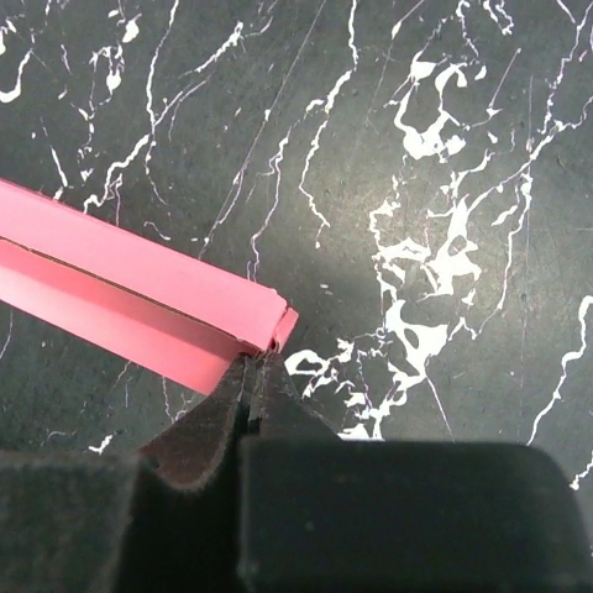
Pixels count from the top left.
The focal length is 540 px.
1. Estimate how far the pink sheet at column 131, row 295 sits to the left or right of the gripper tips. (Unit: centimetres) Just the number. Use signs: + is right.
-3.7
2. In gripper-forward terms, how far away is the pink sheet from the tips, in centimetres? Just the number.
2.1
